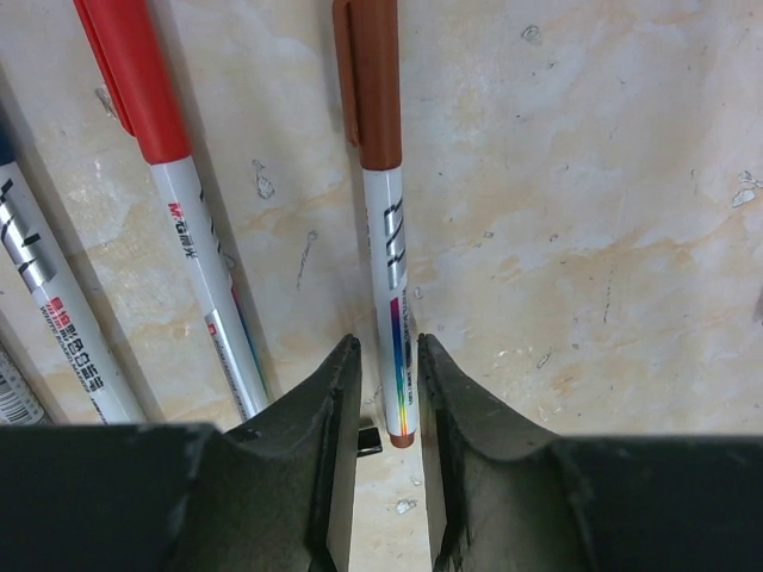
Input: From the camera's perspective, is 'to the right of the brown-red-capped pen at (386, 237)' a wrong description of where the red-capped pen at (179, 203) is? Format: JSON
Output: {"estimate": "yes"}
Input: When pixel columns are numbered from the right, which object has the smaller column index, the brown-red-capped pen at (386, 237) or the red-capped pen at (179, 203)? Format: JSON
Output: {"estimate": "the brown-red-capped pen"}
